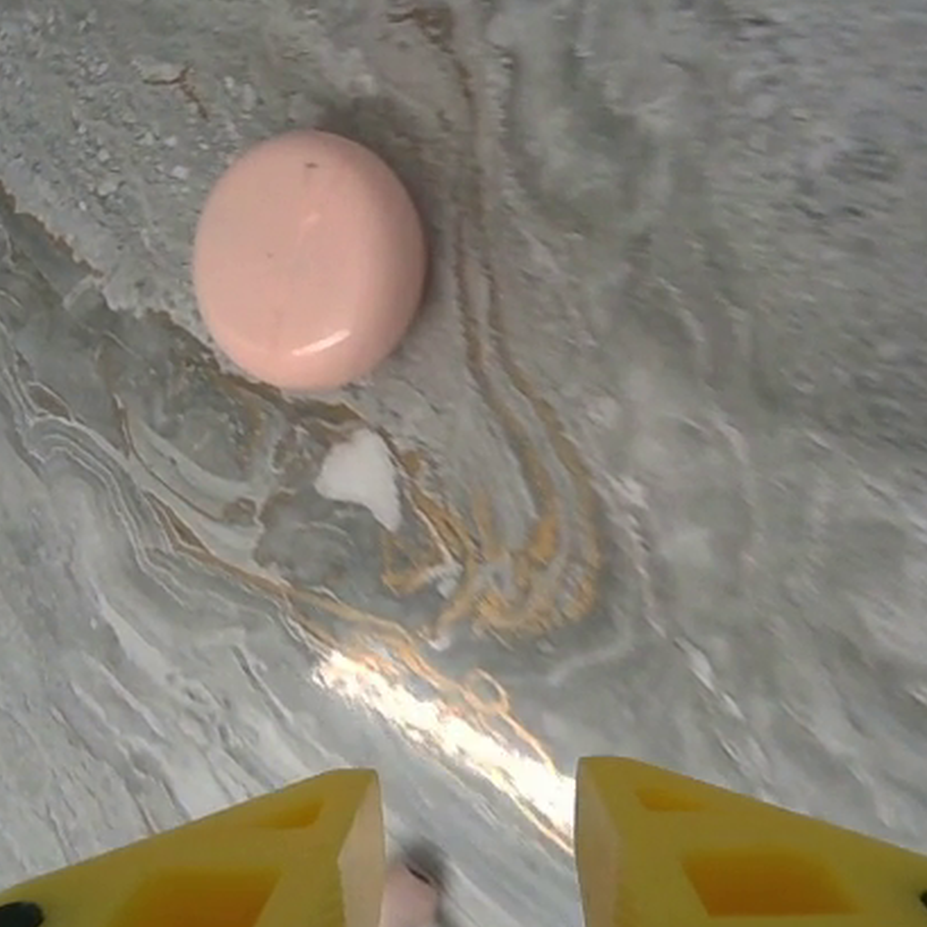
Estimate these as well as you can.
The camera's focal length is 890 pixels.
How wide is the charging case, so I know how far to open the claw in cm? 4.9
Work out how far the charging case is from the camera's viewpoint. (Unit: cm) 16.2
